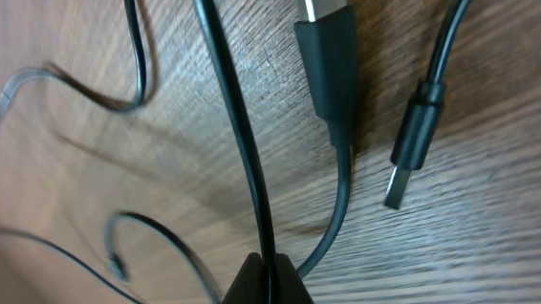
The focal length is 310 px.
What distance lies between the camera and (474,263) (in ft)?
0.314

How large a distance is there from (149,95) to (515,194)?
0.138 meters

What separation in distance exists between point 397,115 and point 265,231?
0.159 ft

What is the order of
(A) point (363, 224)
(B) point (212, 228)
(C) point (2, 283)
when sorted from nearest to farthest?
(A) point (363, 224) → (B) point (212, 228) → (C) point (2, 283)

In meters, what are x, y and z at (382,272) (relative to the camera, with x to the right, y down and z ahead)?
(0.043, 0.046, 0.118)

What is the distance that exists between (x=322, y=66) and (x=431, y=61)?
2.6 cm

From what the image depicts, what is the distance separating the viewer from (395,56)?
8.0 cm

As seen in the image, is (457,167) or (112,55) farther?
(112,55)

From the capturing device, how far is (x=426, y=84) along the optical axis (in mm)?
75

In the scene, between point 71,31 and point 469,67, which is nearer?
point 469,67

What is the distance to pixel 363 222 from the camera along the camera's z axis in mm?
111

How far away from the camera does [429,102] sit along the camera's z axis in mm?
75

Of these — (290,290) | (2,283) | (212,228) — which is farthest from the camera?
(2,283)

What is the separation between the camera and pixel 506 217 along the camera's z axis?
0.276ft

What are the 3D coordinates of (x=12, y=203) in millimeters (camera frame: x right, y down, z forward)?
(-328, 65, 389)

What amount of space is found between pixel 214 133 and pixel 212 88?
0.020 m

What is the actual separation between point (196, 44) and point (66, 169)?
189 mm

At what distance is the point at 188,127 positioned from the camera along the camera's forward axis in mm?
136

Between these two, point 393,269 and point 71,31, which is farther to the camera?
point 71,31

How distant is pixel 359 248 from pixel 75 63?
0.164 metres

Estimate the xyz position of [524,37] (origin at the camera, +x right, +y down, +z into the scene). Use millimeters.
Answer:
(53, -24, 65)

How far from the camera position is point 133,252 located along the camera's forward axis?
0.810ft

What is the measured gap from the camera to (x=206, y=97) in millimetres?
121
